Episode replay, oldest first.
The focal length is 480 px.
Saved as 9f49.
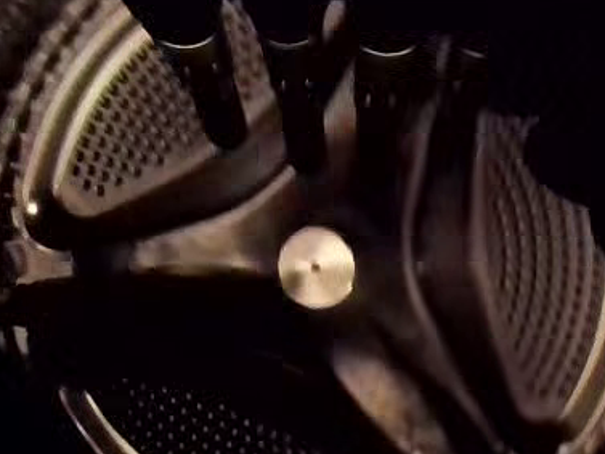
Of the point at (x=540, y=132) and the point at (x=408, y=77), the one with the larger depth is the point at (x=408, y=77).
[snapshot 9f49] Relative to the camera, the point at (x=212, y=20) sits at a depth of 11.8 cm.
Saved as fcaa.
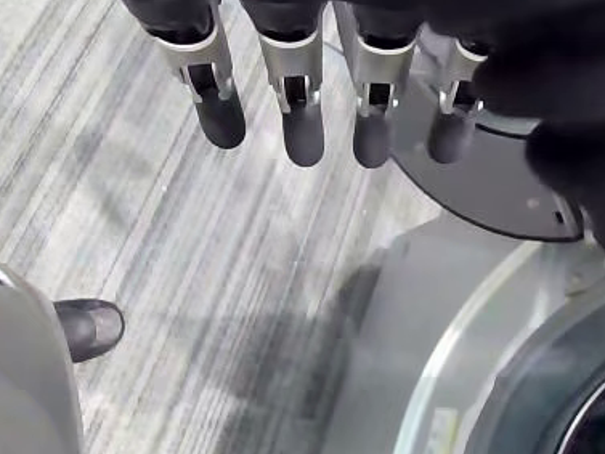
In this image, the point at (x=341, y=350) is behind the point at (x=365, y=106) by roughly 49.8 cm.
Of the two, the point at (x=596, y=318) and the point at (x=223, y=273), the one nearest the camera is the point at (x=596, y=318).
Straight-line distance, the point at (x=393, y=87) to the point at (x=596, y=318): 28.1 cm.
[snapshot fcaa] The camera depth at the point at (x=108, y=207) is 61.4 cm.
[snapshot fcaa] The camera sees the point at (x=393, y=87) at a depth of 13.8 cm.
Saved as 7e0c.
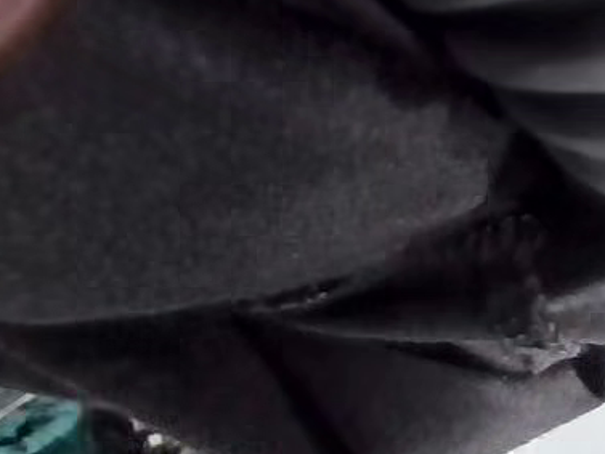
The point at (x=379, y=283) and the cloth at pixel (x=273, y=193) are 2.5 cm apart.
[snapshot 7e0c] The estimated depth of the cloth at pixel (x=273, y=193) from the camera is 6.7 cm.
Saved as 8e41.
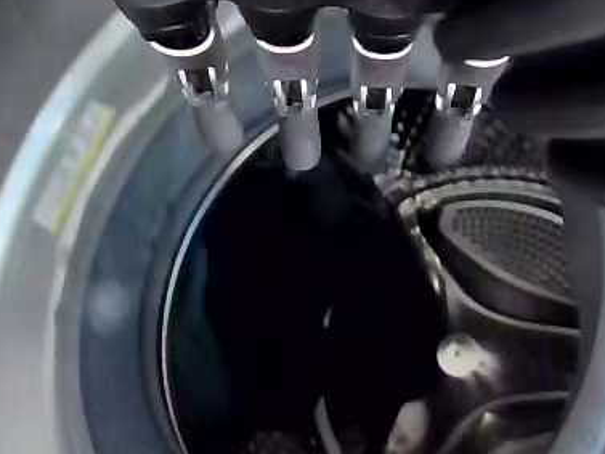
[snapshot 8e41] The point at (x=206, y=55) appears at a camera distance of 12.5 cm.
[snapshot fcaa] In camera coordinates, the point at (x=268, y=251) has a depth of 65.2 cm.
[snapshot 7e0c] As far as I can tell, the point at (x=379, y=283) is 8.0 cm from the camera.
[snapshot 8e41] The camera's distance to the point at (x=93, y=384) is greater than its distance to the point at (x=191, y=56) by 19.9 cm.
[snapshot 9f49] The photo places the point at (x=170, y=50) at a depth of 13.2 cm.
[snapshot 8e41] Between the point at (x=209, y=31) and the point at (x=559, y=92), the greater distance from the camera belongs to the point at (x=209, y=31).
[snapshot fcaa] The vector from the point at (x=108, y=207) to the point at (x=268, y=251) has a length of 18.9 cm.
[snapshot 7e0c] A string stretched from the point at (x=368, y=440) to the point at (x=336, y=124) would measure 6.2 cm.
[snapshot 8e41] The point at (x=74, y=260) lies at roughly 32.7 cm from the camera.
